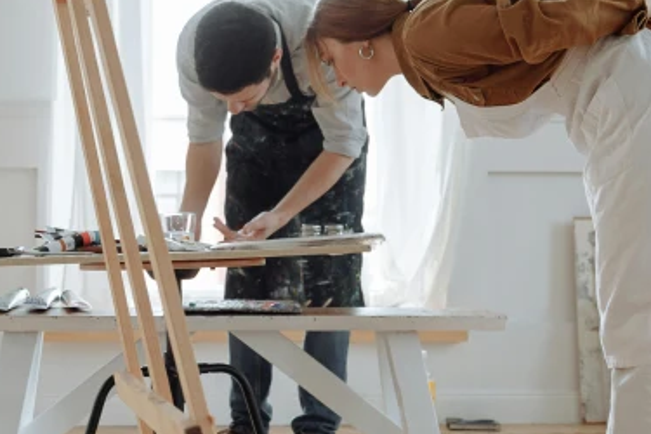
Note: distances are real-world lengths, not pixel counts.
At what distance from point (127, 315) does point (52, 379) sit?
2.19m

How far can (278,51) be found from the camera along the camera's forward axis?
221 centimetres

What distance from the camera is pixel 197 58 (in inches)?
80.5

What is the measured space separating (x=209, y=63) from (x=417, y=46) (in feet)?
1.55

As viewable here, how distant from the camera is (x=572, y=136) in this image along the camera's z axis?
1.83m

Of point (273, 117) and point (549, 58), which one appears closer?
point (549, 58)

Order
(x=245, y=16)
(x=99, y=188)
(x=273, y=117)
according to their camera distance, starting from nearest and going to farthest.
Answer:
(x=99, y=188) → (x=245, y=16) → (x=273, y=117)

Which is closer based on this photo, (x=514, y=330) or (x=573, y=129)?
(x=573, y=129)

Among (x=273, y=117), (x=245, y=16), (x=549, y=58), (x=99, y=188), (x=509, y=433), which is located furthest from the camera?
(x=509, y=433)

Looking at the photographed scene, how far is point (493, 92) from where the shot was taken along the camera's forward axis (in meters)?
1.76

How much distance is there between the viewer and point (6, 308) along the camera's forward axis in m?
2.20

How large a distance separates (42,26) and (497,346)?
1.81 meters

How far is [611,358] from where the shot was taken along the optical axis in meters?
1.70

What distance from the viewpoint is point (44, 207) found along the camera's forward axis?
11.8 ft

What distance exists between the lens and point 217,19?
6.90 ft

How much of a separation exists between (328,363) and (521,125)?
0.93m

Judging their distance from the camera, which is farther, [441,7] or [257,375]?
[257,375]

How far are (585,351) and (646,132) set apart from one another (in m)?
2.19

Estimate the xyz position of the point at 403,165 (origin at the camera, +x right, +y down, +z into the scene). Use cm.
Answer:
(25, -16, 368)

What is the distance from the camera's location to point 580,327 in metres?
3.74

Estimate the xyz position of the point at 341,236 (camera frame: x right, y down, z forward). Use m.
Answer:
(0.03, 0.03, 1.93)

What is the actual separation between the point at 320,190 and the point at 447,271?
1.23 metres

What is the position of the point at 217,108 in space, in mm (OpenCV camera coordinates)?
(-245, -247, 2590)
